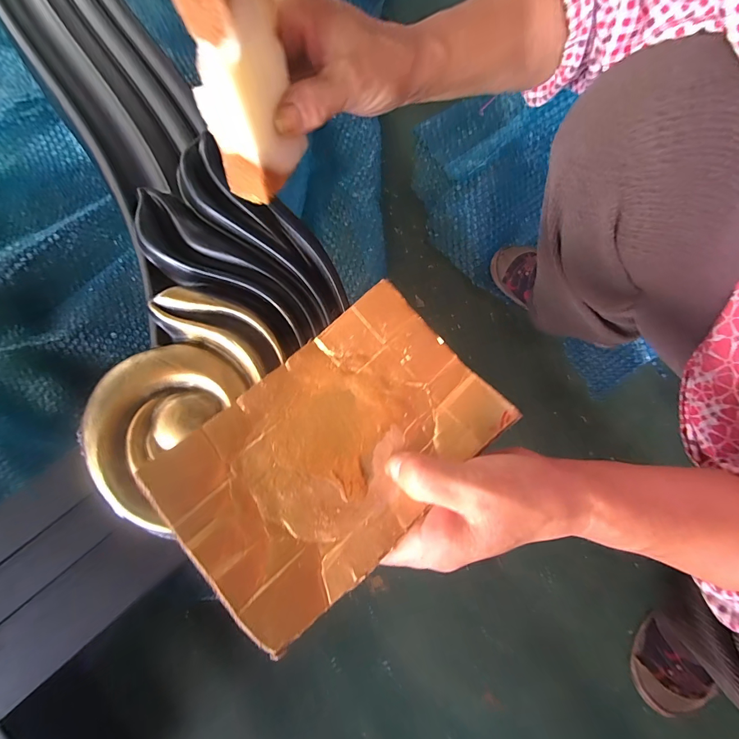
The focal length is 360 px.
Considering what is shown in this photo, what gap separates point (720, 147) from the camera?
199 mm

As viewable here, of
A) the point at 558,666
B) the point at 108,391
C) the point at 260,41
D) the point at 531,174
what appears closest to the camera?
the point at 260,41

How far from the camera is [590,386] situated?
543 mm

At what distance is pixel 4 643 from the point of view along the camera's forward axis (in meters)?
0.21

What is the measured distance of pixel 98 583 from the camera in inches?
8.74

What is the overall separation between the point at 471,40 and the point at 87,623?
43.6 centimetres

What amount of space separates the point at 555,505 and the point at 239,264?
0.847ft

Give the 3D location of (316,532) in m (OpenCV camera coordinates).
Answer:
(-0.027, 0.084, 0.187)

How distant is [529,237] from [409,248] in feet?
0.63

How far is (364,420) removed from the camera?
20.8 cm

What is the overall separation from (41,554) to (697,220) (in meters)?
0.45

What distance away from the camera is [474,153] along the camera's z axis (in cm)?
59.8

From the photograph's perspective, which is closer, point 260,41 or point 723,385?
point 260,41

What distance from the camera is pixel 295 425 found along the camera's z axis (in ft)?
0.67

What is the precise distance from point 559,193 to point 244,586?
332 millimetres

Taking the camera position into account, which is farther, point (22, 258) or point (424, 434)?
point (22, 258)

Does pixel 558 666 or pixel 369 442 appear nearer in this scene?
pixel 369 442

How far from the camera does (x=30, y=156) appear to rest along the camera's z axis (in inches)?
24.41

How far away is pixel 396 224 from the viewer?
617mm

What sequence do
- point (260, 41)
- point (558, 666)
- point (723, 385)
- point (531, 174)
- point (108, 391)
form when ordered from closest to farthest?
1. point (260, 41)
2. point (108, 391)
3. point (723, 385)
4. point (558, 666)
5. point (531, 174)

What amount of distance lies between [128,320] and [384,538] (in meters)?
0.54

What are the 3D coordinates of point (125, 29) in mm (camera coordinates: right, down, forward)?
(-223, -310, 330)

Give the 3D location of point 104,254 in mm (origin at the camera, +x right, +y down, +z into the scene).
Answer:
(-430, -188, 589)
